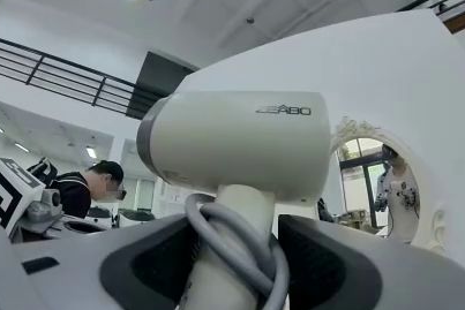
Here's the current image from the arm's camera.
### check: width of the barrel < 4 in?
yes

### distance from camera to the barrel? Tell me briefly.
That's 3.4 in.

